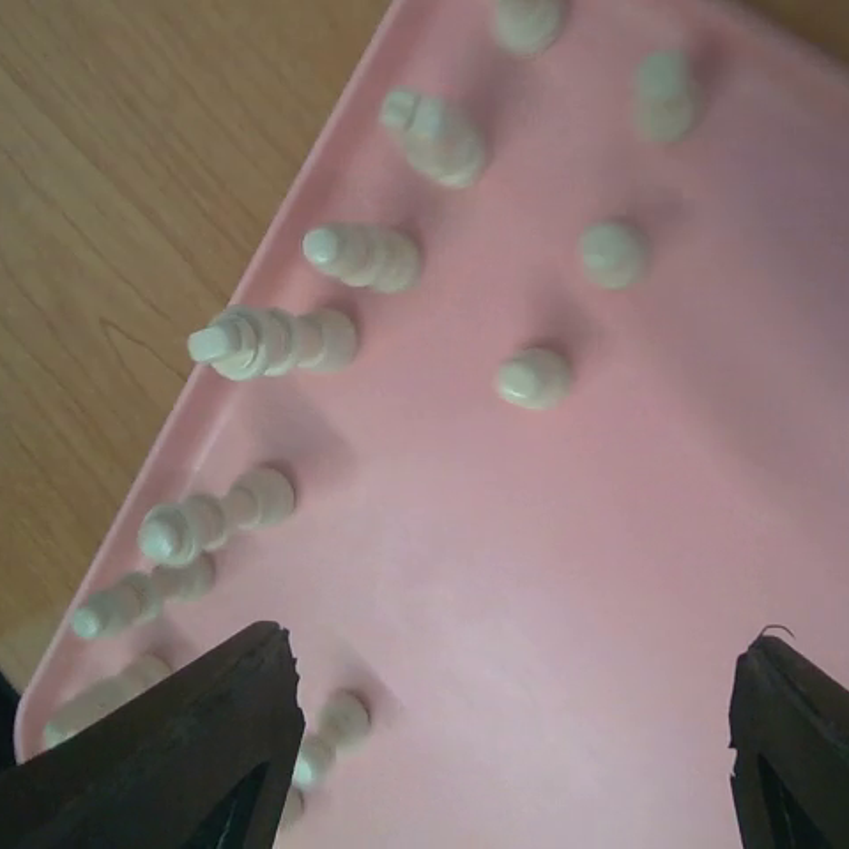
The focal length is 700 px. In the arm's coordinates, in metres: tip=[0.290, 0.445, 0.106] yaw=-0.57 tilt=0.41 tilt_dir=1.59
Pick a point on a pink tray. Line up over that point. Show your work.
Pink tray: at (814, 432)
Spot straight below the gripper: (604, 515)
Gap right in the picture ≈ 0.051 m
Gap up in the picture ≈ 0.024 m
Picture right, in the arm's axes = (cos(yaw), sin(yaw)) = (cos(-0.57), sin(-0.57)) = (0.842, -0.540)
Picture up, in the arm's axes = (-sin(yaw), cos(yaw)) = (0.540, 0.842)
Move = gap right * picture right + gap up * picture up = 0.051 * (0.842, -0.540) + 0.024 * (0.540, 0.842) = (0.056, -0.007) m
Target = tip + move = (0.290, 0.445) + (0.056, -0.007) = (0.346, 0.438) m
Length of the move = sqrt(0.056^2 + (-0.007)^2) = 0.056 m
Lined up before the move (within 0.02 m)? 0.056 >= 0.02, so no
